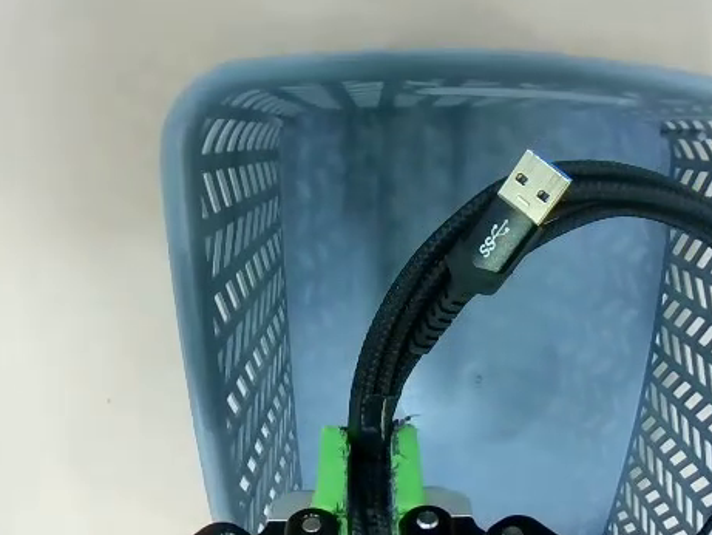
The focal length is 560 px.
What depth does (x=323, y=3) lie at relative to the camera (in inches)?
9.63

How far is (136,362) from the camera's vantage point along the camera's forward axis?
297 millimetres

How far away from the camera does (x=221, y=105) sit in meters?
0.15

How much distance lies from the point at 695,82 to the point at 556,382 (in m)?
0.20

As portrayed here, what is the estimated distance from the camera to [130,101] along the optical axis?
0.26 m

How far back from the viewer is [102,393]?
0.30 meters

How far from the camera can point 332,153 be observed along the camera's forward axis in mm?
262

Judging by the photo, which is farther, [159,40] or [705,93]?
[159,40]

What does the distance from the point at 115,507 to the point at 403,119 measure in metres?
0.30

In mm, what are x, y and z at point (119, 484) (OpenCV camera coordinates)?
(-155, 139, 323)

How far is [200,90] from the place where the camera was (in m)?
0.14

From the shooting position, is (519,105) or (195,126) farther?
(519,105)

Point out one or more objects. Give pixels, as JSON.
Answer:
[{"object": "black braided cable", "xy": [630, 194]}]

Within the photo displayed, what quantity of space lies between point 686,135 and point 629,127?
31 millimetres

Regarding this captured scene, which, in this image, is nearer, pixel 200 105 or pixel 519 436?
pixel 200 105

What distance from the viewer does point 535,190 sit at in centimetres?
11.5

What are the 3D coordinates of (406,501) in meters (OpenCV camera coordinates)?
(0.011, 0.049, 0.109)

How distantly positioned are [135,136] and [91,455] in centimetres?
20.2
